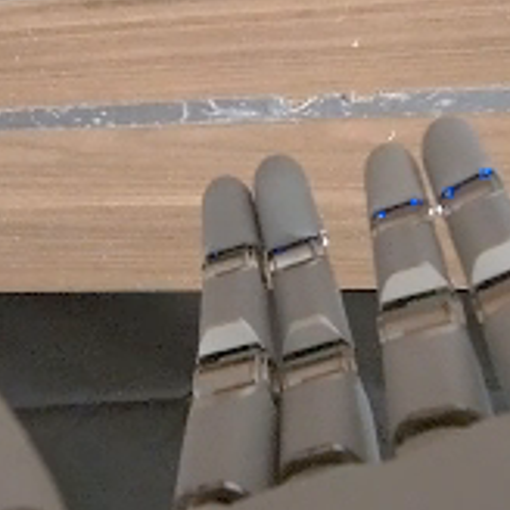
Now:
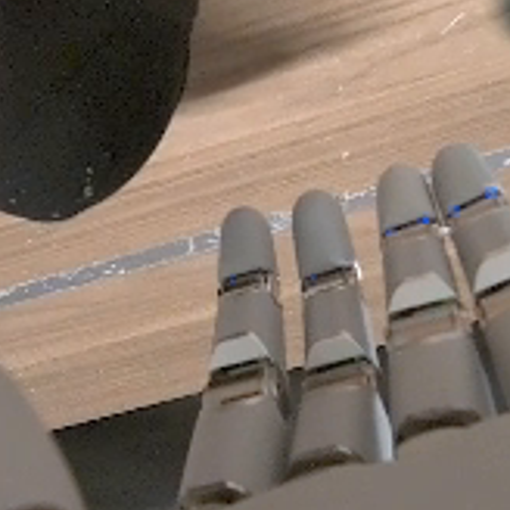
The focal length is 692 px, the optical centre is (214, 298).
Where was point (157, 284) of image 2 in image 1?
[148, 149]
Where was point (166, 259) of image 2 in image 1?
[159, 122]
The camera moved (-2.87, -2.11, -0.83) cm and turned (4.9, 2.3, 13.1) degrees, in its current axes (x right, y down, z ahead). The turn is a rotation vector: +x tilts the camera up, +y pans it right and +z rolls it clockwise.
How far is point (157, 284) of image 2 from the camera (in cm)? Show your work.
Match in image 1: (148, 149)
Lens distortion: small, but non-square pixels can throw off triangulation
Depth ≈ 35.4 cm
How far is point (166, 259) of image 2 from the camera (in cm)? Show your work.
Match in image 1: (159, 122)
Lens distortion: small, but non-square pixels can throw off triangulation
Depth ≈ 32.9 cm
